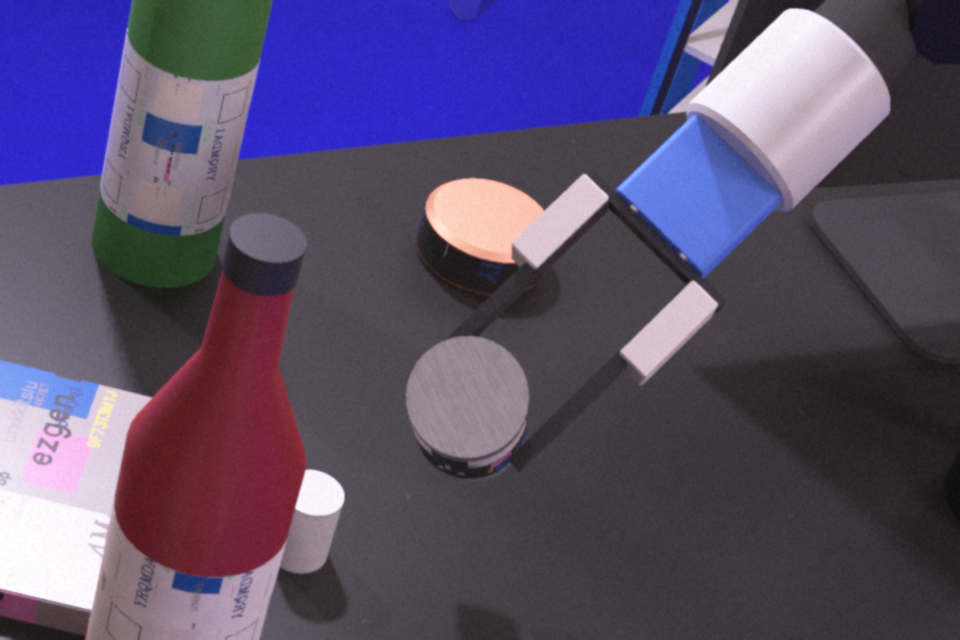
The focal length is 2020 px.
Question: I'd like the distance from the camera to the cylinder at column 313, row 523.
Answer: 103.8cm

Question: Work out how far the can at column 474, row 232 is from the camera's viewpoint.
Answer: 127.3cm

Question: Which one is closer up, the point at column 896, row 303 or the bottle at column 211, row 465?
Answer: the bottle at column 211, row 465

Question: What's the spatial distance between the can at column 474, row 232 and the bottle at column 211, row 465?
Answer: 48.7cm

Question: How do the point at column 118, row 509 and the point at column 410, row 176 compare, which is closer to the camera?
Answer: the point at column 118, row 509

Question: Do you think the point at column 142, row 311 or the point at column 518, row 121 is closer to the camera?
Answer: the point at column 142, row 311

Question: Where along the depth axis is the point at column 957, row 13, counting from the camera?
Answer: 100.5cm

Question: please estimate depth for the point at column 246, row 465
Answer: 81.5cm

